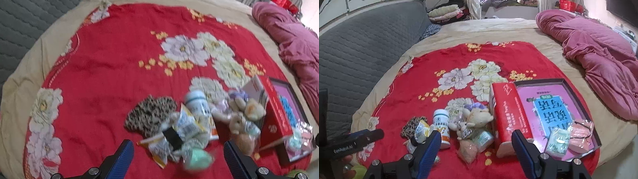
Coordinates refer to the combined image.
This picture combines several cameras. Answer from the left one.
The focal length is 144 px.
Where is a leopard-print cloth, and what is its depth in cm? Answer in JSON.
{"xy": [150, 116], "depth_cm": 26.4}
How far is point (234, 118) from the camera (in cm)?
27.9
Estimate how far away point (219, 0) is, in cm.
109.8
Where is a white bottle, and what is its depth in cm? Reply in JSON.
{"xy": [198, 102], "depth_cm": 28.8}
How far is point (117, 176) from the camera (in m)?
0.079
